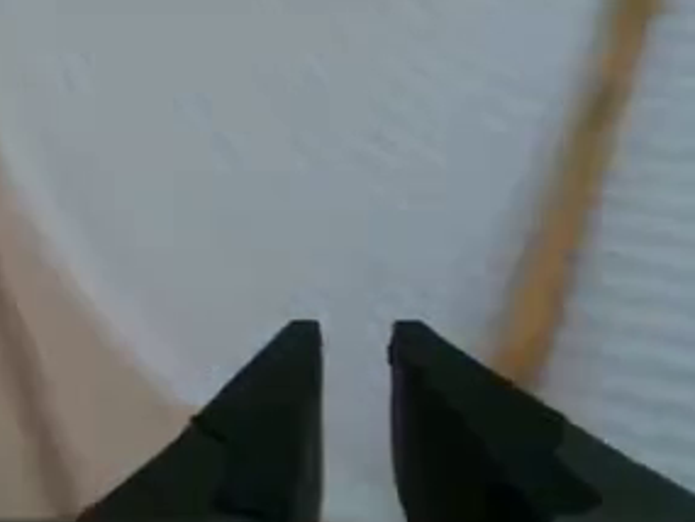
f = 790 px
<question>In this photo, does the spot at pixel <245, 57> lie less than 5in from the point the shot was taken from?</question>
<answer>no</answer>
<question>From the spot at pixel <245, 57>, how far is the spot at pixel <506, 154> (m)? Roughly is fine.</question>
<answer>0.06m</answer>
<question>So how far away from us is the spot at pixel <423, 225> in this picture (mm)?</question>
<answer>151mm</answer>
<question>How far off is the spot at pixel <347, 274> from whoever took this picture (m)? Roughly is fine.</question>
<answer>0.15m</answer>
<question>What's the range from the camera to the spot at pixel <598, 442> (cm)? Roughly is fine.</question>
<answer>7cm</answer>
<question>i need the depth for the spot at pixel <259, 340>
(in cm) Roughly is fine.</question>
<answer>15cm</answer>
